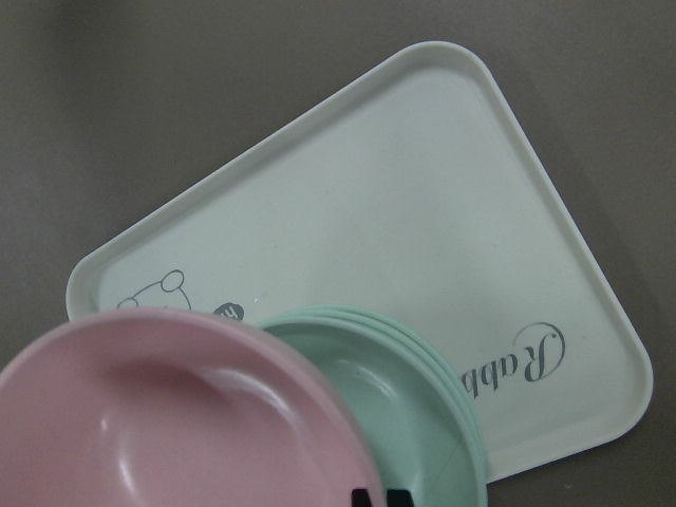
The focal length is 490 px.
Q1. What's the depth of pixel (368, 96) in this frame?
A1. I'd say 27.3 centimeters.

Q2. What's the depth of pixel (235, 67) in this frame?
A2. I'd say 29.9 centimeters.

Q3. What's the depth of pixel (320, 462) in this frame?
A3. I'd say 18.1 centimeters.

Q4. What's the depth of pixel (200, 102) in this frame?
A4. I'd say 30.8 centimeters.

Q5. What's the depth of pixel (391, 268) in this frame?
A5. I'd say 27.3 centimeters.

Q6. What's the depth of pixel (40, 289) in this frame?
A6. I'd say 35.6 centimeters.

